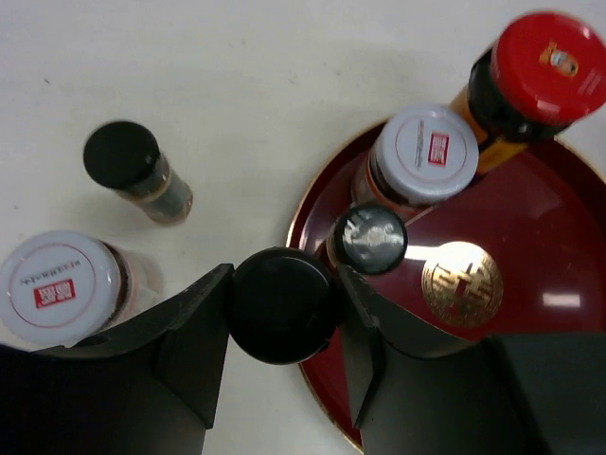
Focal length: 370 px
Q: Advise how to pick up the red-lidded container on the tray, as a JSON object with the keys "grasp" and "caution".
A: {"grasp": "close the fingers around the sides, below or around the lid, and lift straight up", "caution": "avoid knocking the white-lidded jar beside it"}
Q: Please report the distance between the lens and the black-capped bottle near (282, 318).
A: Around 12.7 cm.
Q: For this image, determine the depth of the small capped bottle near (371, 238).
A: Around 19.9 cm.
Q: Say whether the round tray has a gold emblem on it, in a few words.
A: Yes, a gold emblem.
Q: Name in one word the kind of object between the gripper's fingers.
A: Bottle
